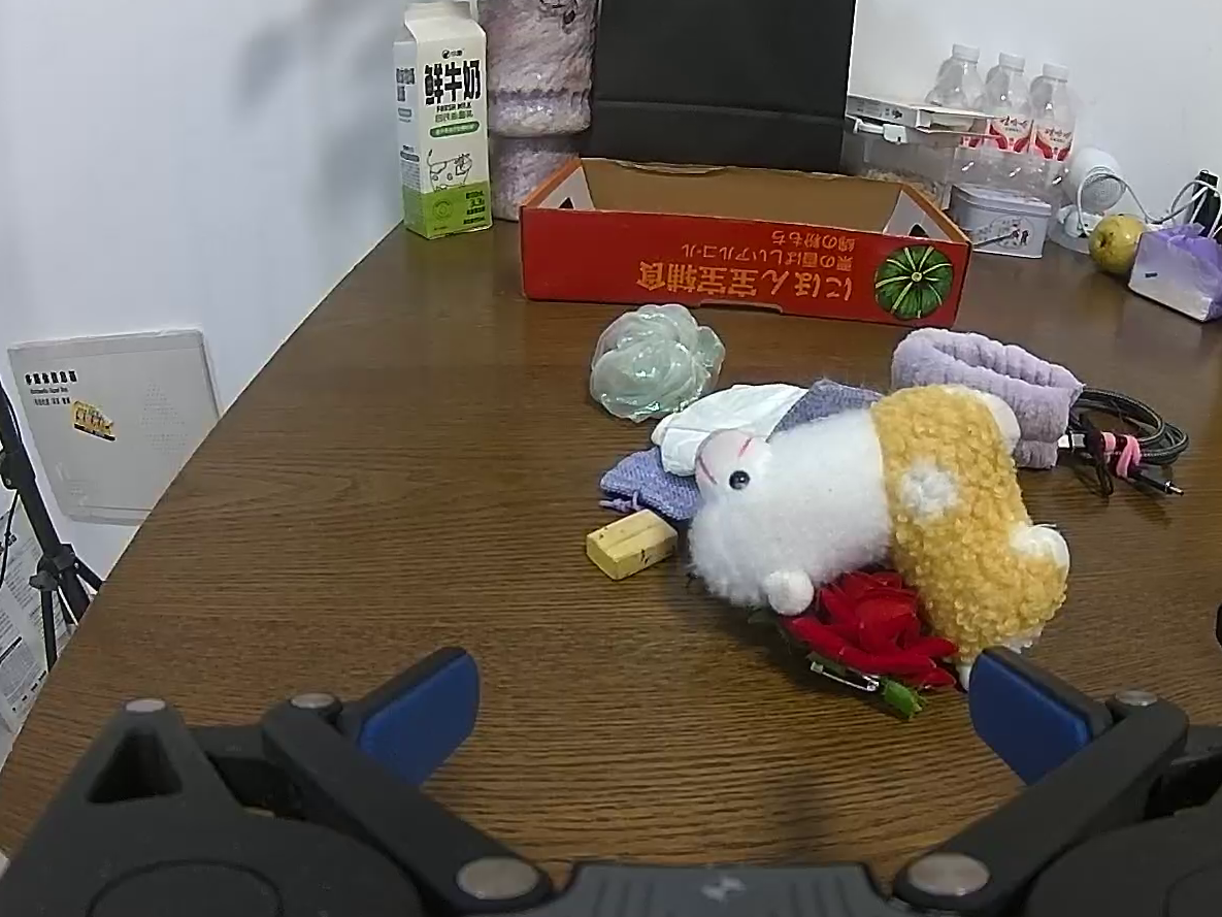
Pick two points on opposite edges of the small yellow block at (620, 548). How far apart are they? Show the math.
Physical size ≈ 3.4 cm
Edge pixels: (594, 561), (670, 526)
Apparent size = √((670 − 594)² + (561 − 526)²) = 84 px
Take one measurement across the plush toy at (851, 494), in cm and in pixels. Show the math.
Physical size ≈ 13.4 cm
Edge pixels: (702, 445), (1068, 567)
Apparent size = √((1068 − 702)² + (567 − 445)²) = 386 px
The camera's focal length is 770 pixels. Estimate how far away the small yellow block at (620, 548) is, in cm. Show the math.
Distance from the camera = focal length × physical size / apparent size = 770 × 3.4 / 84 = 31.2 cm
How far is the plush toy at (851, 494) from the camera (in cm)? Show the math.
Distance from the camera = focal length × physical size / apparent size = 770 × 13.4 / 386 = 26.7 cm
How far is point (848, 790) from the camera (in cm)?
22.2
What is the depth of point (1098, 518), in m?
0.359
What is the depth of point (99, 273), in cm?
78.7
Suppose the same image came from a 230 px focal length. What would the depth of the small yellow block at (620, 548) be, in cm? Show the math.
Distance from the camera = focal length × physical size / apparent size = 230 × 3.4 / 84 = 9.3 cm
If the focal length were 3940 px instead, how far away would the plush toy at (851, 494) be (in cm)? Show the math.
Distance from the camera = focal length × physical size / apparent size = 3940 × 13.4 / 386 = 136.8 cm
